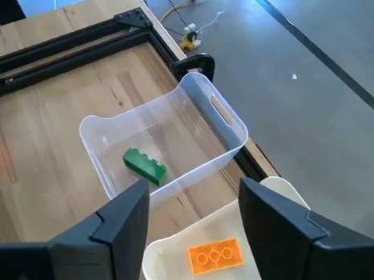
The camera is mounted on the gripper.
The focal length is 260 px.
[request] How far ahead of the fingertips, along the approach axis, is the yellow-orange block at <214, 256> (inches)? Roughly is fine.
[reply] 6 inches
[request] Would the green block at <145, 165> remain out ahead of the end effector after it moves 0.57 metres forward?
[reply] nope
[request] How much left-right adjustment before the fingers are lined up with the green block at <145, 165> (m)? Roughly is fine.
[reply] left: 0.05 metres
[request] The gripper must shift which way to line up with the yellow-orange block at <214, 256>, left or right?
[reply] right
